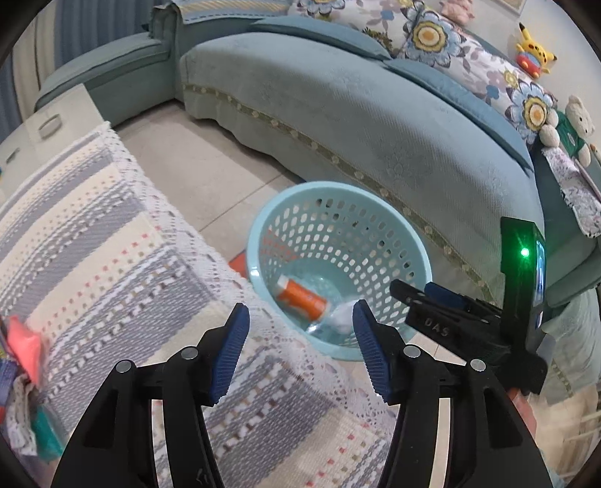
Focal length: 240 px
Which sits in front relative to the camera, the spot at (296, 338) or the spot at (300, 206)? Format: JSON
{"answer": "spot at (296, 338)"}
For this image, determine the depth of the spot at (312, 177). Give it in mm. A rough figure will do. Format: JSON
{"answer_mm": 739}
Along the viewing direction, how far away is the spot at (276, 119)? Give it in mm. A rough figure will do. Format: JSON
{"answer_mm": 672}
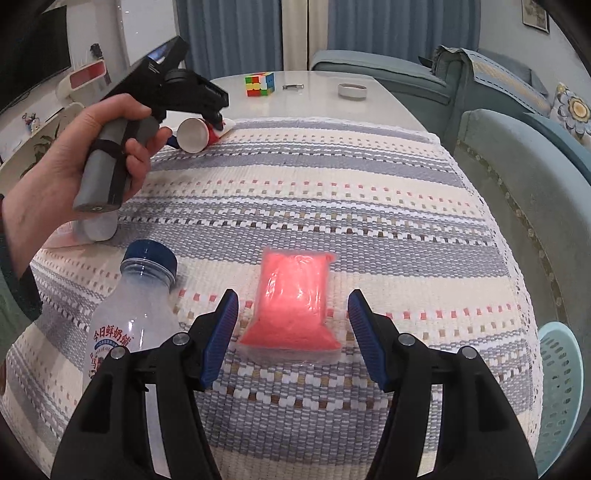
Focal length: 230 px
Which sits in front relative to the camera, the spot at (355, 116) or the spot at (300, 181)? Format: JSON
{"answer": "spot at (300, 181)"}
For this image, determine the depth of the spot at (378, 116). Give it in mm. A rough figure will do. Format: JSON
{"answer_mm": 363}
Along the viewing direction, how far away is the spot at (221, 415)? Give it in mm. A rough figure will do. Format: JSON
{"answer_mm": 92}
